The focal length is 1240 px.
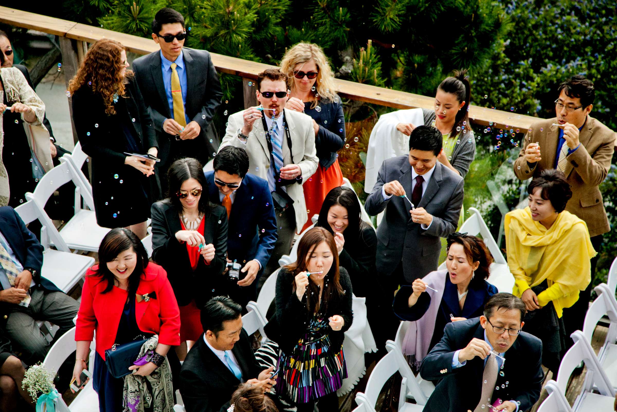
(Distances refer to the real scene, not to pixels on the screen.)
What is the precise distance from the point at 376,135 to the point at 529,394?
2972 millimetres

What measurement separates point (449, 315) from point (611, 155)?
1.70 metres

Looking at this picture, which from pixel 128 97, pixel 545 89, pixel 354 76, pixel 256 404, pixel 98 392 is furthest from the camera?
pixel 545 89

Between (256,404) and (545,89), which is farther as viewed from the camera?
(545,89)

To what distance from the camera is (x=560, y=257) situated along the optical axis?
733 cm

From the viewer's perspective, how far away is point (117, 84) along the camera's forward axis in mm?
7848

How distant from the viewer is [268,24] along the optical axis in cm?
1165

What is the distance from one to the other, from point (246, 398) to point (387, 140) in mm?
3295

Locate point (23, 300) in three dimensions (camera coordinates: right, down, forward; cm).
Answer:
(-176, 58, 765)

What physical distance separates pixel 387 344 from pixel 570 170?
6.13ft

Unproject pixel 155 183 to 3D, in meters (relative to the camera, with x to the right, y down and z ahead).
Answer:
(-1.13, -0.17, 9.13)

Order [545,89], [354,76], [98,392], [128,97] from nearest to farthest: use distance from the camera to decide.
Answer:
1. [98,392]
2. [128,97]
3. [354,76]
4. [545,89]

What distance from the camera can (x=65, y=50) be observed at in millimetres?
10445

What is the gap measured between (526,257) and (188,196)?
210 centimetres

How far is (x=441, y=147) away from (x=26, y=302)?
272 cm

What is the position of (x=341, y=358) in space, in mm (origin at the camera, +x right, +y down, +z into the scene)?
(187, 874, 7105)

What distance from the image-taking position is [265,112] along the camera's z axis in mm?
8125

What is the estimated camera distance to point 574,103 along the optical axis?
7633 millimetres

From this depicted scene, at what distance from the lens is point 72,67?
10.5m

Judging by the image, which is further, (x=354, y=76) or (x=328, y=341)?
(x=354, y=76)

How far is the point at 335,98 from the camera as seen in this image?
8641 mm

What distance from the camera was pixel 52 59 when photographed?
1333 cm

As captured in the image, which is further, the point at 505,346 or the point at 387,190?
the point at 387,190
